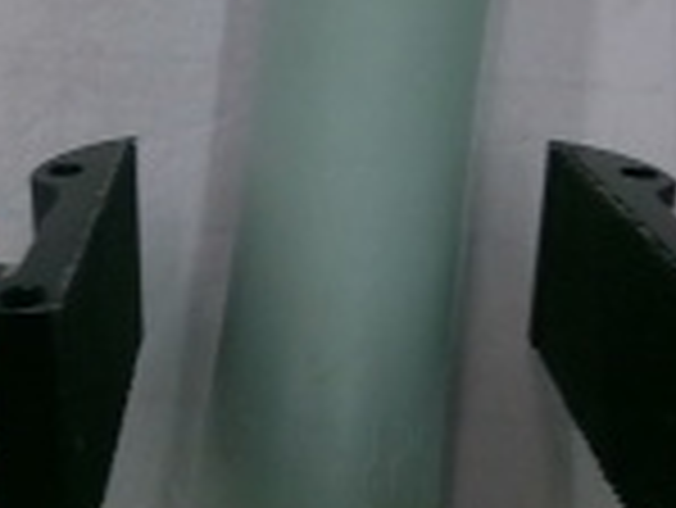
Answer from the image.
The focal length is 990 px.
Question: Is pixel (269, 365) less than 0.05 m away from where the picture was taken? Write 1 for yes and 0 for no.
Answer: 0

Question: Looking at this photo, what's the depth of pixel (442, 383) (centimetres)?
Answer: 9.1 cm

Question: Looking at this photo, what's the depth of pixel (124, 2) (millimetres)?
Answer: 116 mm

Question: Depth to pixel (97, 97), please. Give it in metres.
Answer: 0.115 m

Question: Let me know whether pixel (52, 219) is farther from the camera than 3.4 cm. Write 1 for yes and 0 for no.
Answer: 1

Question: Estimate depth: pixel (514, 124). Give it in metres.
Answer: 0.121 m

